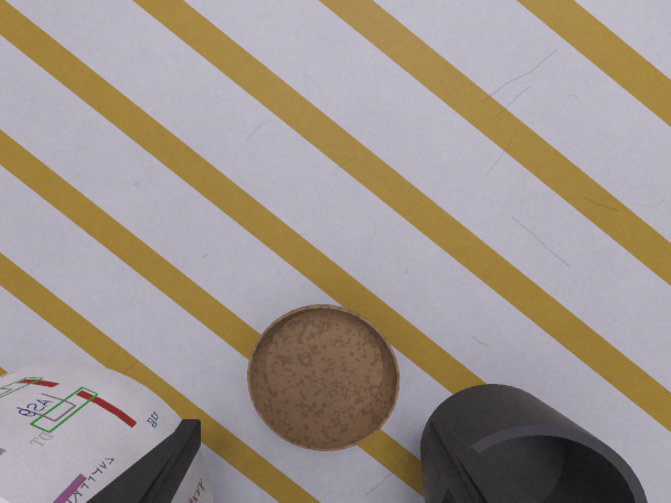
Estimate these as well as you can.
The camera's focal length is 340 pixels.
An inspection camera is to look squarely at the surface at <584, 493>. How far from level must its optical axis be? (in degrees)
9°.

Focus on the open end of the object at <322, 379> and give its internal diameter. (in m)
0.06 meters.

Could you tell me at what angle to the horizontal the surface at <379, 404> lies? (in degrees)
63°.

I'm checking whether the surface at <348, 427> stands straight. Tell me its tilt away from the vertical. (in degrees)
27°.

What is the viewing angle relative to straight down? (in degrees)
8°.

